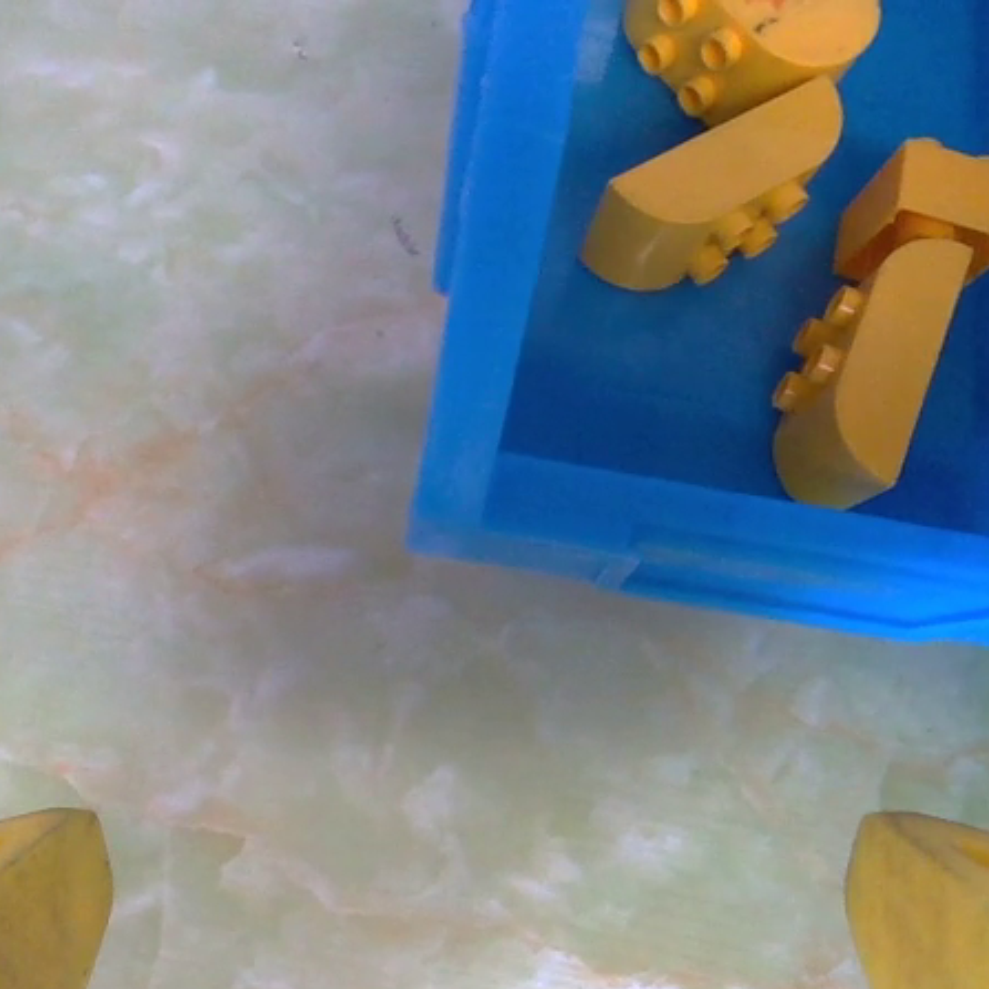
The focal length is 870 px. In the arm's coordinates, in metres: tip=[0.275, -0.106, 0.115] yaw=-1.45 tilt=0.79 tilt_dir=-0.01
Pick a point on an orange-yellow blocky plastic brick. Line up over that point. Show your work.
Orange-yellow blocky plastic brick: at (715, 198)
Going straight down, the gripper lands at: (417, 785)
Gap right in the picture ≈ 0.060 m
Gap up in the picture ≈ 0.129 m
Picture right, in the arm's axes = (cos(yaw), sin(yaw)) = (cos(-1.45), sin(-1.45)) = (0.121, -0.993)
Picture up, in the arm's axes = (-sin(yaw), cos(yaw)) = (0.993, 0.121)
Move = gap right * picture right + gap up * picture up = 0.060 * (0.121, -0.993) + 0.129 * (0.993, 0.121) = (0.135, -0.044) m
Target = tip + move = (0.275, -0.106) + (0.135, -0.044) = (0.410, -0.150) m
Distance to move = sqrt(0.135^2 + (-0.044)^2) = 0.142 m
Lined up already (within 0.02 m)? 0.142 >= 0.02, so no
